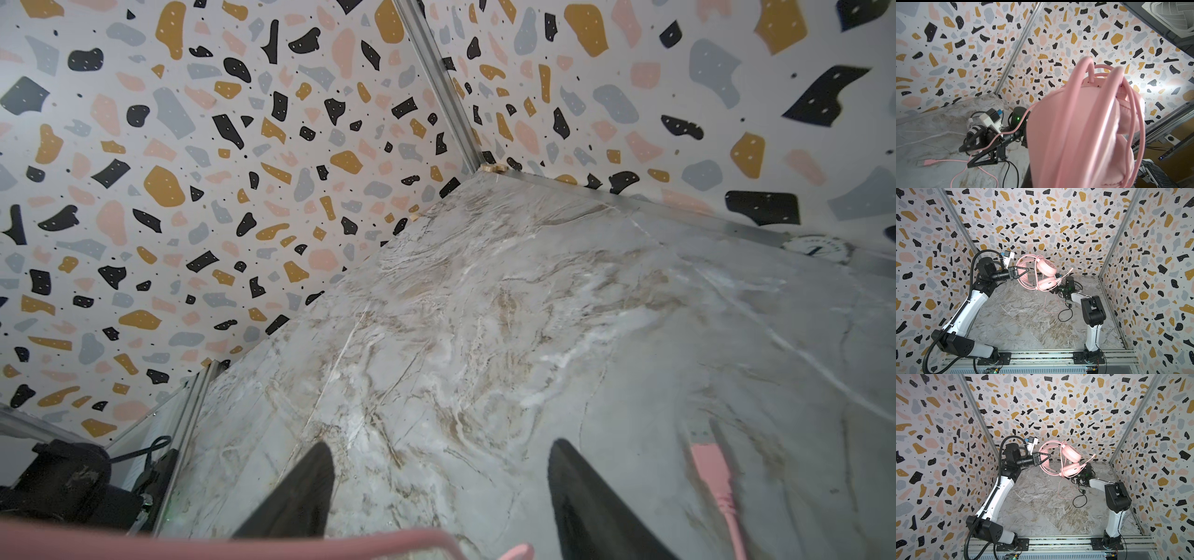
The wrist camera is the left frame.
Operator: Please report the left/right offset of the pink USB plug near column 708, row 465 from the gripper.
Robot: Right 168 millimeters.
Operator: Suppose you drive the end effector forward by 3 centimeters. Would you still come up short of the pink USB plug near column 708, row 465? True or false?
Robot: True.
